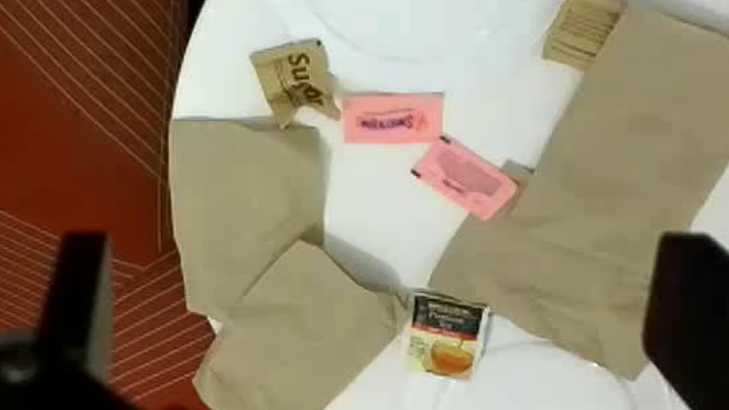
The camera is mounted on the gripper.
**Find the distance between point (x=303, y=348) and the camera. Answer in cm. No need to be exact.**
74 centimetres

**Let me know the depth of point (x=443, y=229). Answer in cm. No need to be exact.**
70 centimetres

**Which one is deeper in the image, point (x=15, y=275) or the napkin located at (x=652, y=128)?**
point (x=15, y=275)

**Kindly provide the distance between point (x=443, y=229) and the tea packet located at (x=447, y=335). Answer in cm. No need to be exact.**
8 centimetres

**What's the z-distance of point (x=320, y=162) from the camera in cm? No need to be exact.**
67 centimetres

